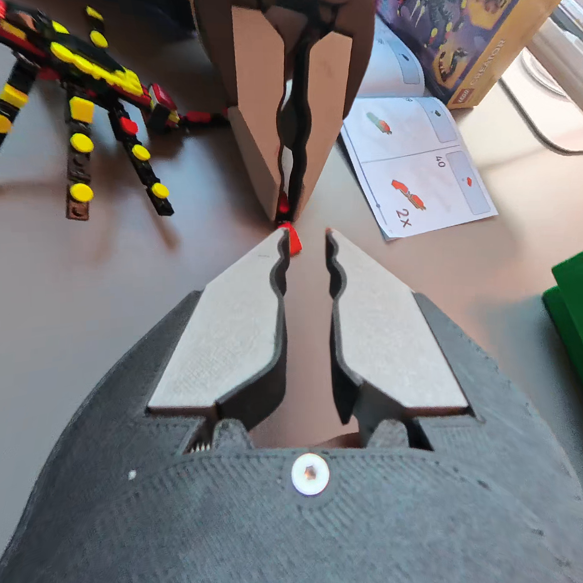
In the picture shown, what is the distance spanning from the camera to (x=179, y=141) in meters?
0.20

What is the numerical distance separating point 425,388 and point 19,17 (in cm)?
21.0

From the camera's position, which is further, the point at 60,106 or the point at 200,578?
the point at 60,106

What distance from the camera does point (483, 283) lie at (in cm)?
20.3

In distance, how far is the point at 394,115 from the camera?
0.760ft

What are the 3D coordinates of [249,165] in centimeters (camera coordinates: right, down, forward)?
(-2.2, -6.9, 16.4)

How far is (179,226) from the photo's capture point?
0.18m

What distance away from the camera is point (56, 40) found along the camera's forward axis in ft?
0.45

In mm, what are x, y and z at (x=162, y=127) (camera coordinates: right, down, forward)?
(-78, -102, 186)

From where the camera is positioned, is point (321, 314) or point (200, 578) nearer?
point (200, 578)

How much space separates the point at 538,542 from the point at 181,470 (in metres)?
0.05

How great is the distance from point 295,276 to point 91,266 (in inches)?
4.13

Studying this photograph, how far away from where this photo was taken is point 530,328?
19.8cm

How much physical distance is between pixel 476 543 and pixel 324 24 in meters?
0.20

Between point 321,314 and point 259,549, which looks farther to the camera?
point 321,314

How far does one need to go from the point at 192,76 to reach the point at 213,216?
0.402 feet

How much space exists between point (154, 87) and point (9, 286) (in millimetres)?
131

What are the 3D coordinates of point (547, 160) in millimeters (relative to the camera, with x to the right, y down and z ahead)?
(240, -123, 265)

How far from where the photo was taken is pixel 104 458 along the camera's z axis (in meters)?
0.06

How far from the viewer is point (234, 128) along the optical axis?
0.510ft

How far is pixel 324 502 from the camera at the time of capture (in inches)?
1.96
